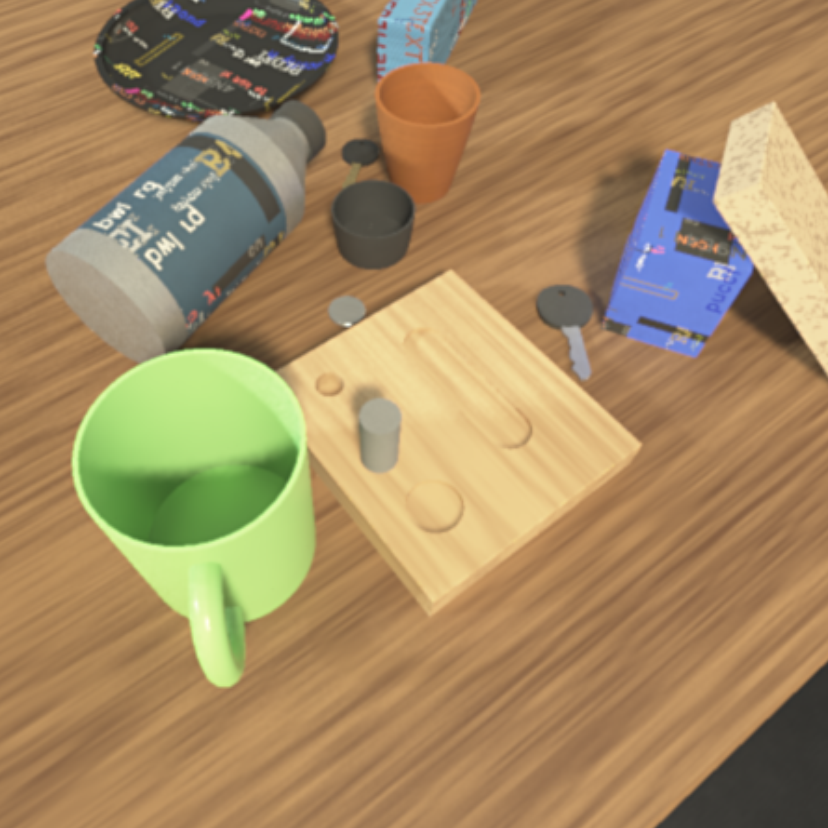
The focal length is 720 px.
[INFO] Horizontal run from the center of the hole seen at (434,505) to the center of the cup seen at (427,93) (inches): 8.2
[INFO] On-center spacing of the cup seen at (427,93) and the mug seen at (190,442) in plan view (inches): 9.1
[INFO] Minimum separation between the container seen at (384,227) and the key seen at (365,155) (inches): 0.6
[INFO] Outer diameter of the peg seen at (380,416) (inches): 0.6
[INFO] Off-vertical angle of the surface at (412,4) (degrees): 90
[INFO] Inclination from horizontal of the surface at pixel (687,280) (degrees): 90
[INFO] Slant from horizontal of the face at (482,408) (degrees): 0
